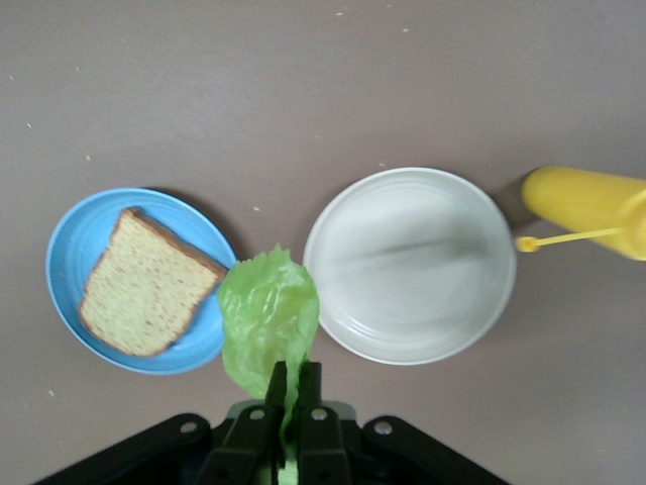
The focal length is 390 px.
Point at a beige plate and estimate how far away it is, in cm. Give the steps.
Location: (411, 265)
Edge pixels: (383, 171), (440, 360)
Size in the image = √((440 − 383)² + (360 − 171)²) = 197 px
Real size ≈ 19.7 cm
Depth = focal length × real size ÷ size in the image = 390 × 19.7 ÷ 197 = 39.0 cm
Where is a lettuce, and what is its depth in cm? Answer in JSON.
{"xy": [268, 317], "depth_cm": 16.5}
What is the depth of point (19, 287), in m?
0.422
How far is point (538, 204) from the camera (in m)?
0.335
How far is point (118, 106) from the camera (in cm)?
36.5
